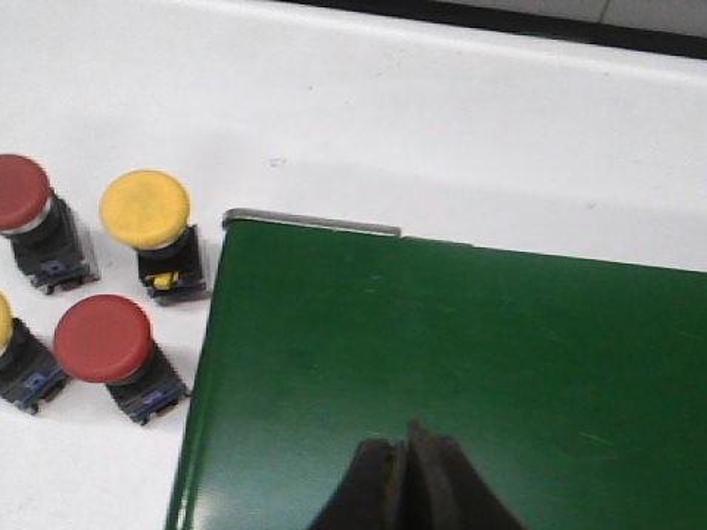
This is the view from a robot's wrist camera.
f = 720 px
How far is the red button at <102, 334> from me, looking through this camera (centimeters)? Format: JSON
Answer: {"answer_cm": 29.3}
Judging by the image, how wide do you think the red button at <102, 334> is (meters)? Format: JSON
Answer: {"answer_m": 0.037}
